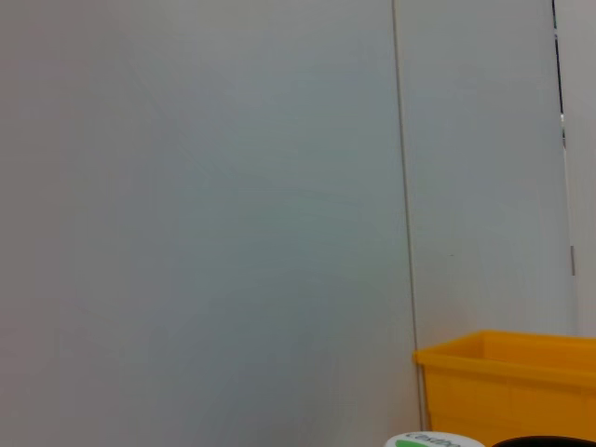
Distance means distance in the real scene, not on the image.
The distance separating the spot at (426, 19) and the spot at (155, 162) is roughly 377 mm.
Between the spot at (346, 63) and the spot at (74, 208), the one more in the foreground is the spot at (74, 208).
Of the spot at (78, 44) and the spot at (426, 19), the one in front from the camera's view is the spot at (78, 44).
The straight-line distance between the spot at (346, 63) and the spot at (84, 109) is 257 mm.
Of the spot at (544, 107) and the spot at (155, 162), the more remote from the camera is the spot at (544, 107).
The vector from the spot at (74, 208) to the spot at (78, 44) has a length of 100 mm.
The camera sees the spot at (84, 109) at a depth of 348 mm.
